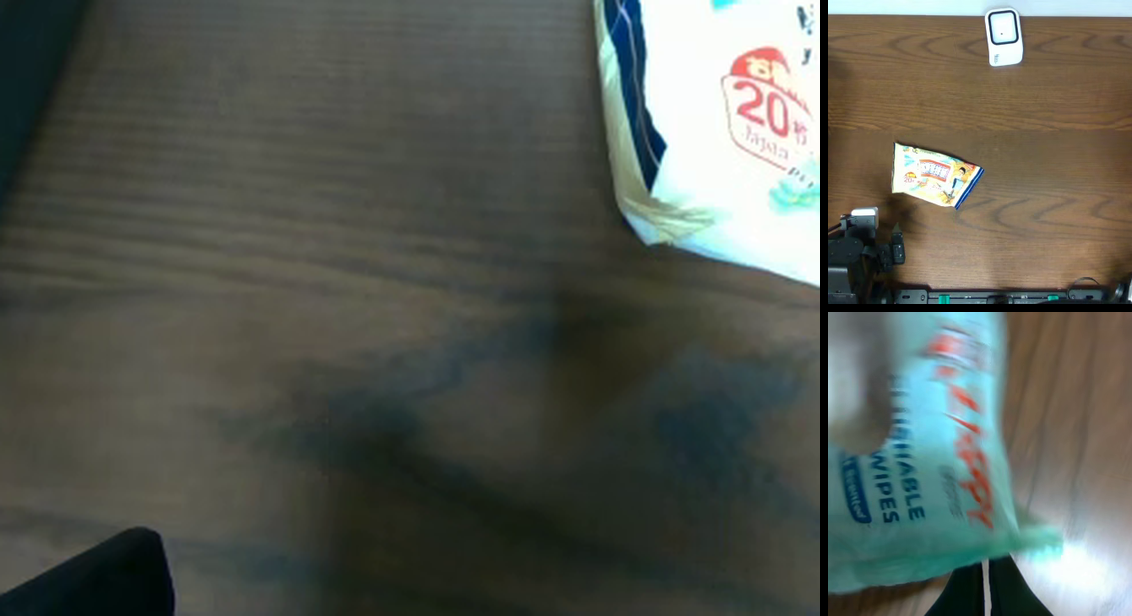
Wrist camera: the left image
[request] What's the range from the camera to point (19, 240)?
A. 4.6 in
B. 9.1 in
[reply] B.
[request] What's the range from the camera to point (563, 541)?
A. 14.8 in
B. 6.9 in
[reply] B.
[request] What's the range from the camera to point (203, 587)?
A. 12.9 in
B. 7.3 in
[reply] B.
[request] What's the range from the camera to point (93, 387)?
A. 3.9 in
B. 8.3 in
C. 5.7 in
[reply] B.
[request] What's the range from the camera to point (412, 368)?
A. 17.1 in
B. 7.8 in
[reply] B.
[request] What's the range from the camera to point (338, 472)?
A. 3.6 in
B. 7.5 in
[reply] B.
